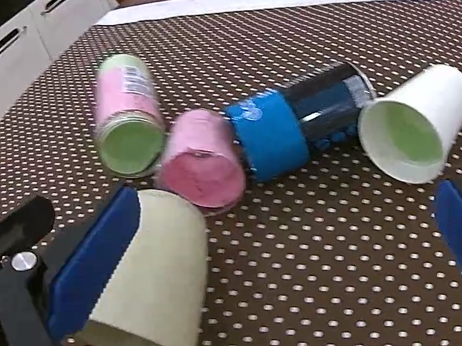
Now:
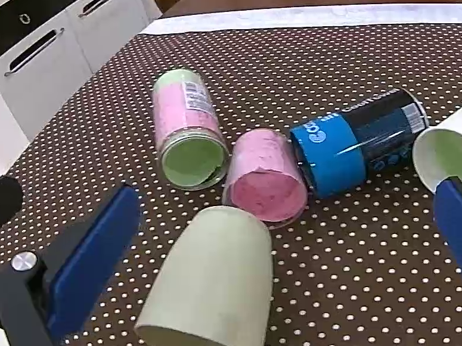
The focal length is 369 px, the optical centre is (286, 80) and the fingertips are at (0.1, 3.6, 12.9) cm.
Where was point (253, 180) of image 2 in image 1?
[190, 164]
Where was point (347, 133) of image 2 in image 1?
[285, 110]
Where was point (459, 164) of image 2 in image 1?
[413, 141]
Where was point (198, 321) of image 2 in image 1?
[133, 317]
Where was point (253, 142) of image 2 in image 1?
[186, 122]
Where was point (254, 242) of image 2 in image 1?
[190, 230]
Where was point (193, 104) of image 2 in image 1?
[131, 88]
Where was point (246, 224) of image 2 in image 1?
[182, 211]
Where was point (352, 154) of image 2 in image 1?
[292, 132]
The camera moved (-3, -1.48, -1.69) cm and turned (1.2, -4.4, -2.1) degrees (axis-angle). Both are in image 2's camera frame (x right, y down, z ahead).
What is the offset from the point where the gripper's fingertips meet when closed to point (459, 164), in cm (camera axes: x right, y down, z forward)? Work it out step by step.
Same point in image 1: (413, 141)
Lens distortion: too large to triangulate
Depth: about 28.9 cm
Right of the camera: about 15.0 cm
Down from the camera: about 7.3 cm
From the fingertips = (right, down, depth) - fingertips = (15.0, 7.3, 28.9) - (0.1, 3.6, 12.9) = (14.9, 3.7, 16.0) cm
Between the fingers? no
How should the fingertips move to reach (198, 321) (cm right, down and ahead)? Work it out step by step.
Same point in image 1: (133, 317)
Lens distortion: too large to triangulate
Depth: about 16.6 cm
Right of the camera: about -4.8 cm
Down from the camera: about 13.3 cm
From the fingertips = (right, down, depth) - fingertips = (-4.8, 13.3, 16.6) - (0.1, 3.6, 12.9) = (-4.9, 9.7, 3.7) cm
Between the fingers? no
